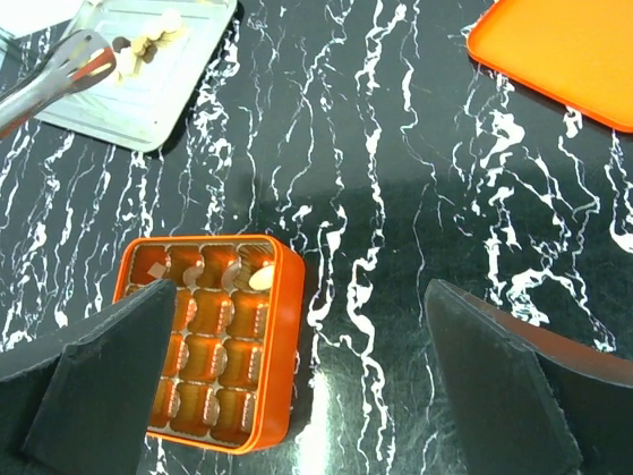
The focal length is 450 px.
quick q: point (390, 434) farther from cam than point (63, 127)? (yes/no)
no

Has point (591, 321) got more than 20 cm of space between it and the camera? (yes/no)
yes

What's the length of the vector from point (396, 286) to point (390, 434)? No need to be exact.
The actual distance between point (396, 286) and point (390, 434) is close to 12 cm.

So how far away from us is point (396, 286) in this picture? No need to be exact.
The camera sees point (396, 286) at a depth of 40 cm.

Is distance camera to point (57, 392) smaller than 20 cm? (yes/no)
yes

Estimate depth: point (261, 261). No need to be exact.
From where the picture was taken, point (261, 261) is about 44 cm away.

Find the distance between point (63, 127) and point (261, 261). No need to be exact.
The direct distance between point (63, 127) and point (261, 261) works out to 45 cm.

